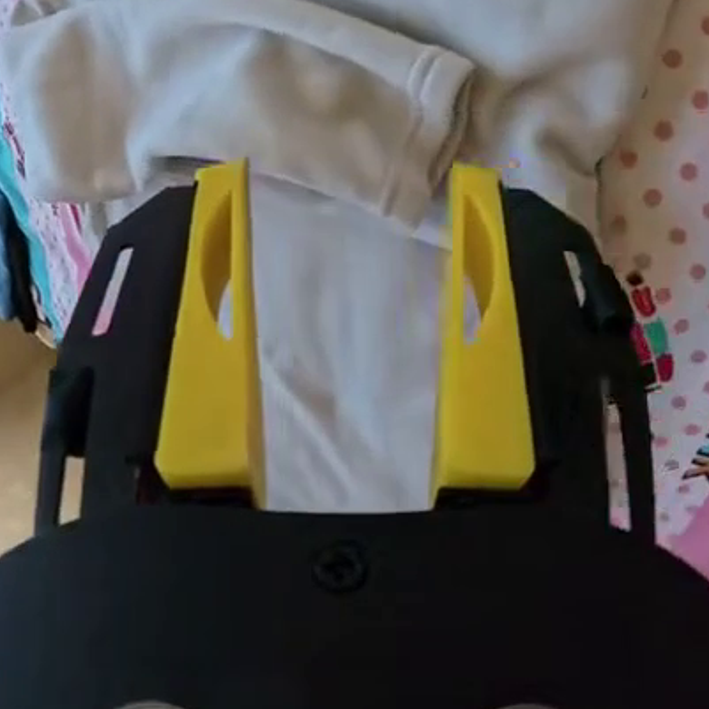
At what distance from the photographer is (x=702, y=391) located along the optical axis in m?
0.23

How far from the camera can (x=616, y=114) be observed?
0.535 feet

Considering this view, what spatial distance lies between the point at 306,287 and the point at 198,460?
0.890 feet

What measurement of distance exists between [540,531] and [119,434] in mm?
58

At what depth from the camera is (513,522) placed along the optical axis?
58mm

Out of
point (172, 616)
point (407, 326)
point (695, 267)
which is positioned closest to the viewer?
point (172, 616)

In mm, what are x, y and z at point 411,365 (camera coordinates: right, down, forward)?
(37, 8, 327)

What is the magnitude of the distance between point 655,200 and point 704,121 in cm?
4.2

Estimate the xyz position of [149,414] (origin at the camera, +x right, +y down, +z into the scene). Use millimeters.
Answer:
(-30, 10, 72)

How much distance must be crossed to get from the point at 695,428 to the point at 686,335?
0.07 m

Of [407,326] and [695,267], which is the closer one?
[695,267]

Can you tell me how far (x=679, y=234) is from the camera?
195 mm

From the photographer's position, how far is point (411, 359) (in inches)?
12.76

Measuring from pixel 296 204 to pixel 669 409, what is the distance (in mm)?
249

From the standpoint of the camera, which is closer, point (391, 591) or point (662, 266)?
point (391, 591)

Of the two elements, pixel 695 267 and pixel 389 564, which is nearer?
pixel 389 564

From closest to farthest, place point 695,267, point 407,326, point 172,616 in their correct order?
point 172,616, point 695,267, point 407,326

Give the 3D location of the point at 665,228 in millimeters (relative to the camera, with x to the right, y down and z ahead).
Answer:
(144, -48, 197)

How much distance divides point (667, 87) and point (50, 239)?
0.67 metres

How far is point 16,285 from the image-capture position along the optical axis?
2.322ft

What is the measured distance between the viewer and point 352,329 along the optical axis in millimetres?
335

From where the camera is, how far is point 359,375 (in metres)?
0.36

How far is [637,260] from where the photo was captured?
21.3 cm
